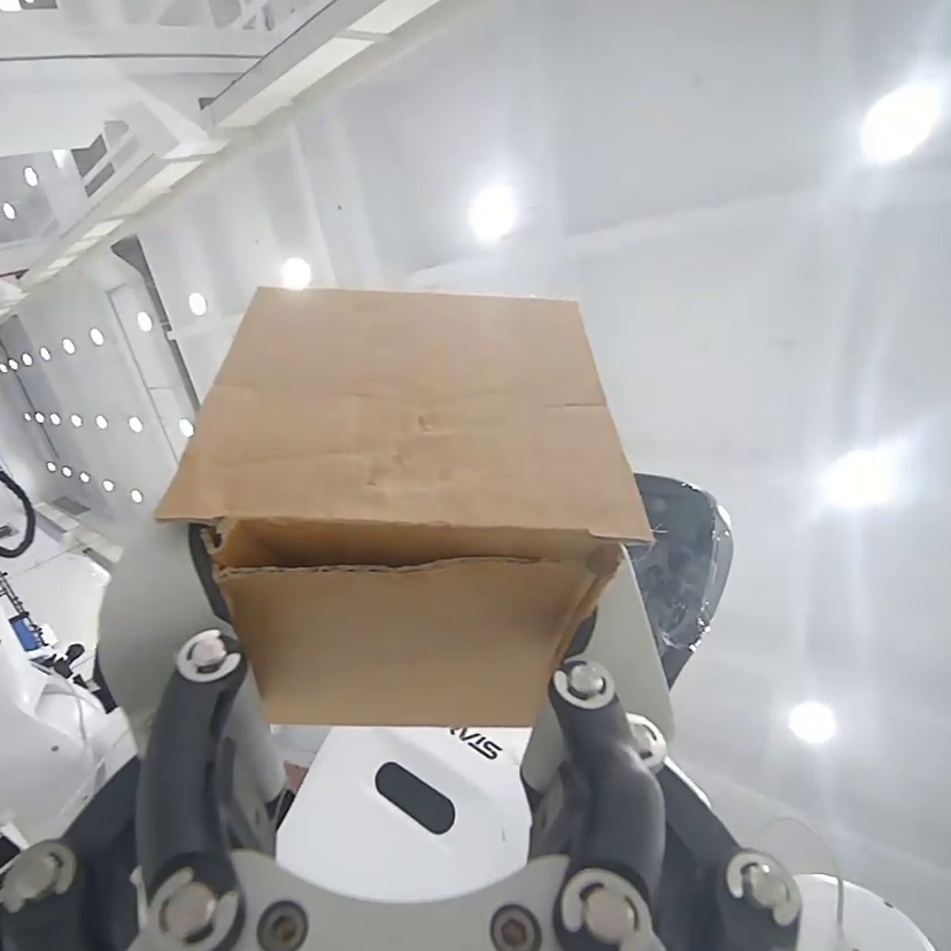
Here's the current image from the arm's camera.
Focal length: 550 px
**Any idea how wide the cardboard seen at (410, 474) is?**
8.5 cm

